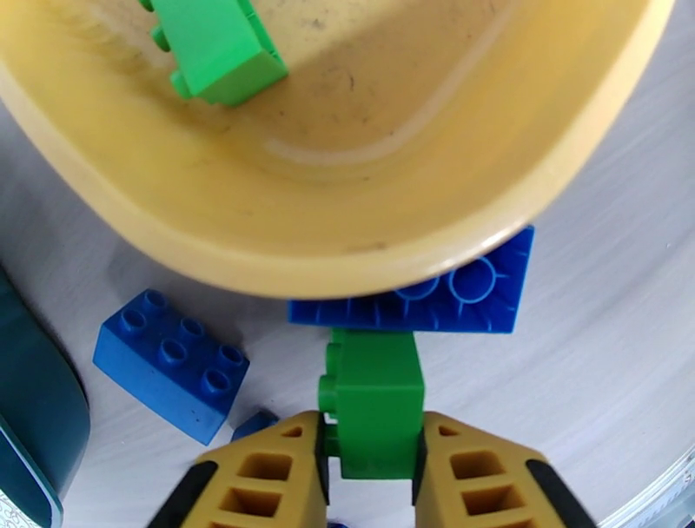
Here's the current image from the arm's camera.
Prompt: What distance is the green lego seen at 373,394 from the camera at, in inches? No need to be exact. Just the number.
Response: 3

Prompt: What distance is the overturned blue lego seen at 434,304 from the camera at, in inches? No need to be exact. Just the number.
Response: 4

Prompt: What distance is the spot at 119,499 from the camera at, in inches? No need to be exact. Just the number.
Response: 6

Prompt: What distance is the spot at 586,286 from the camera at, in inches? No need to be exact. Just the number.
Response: 5

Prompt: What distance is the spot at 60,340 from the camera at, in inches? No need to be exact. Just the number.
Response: 5

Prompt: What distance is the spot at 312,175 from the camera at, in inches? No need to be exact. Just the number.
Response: 4

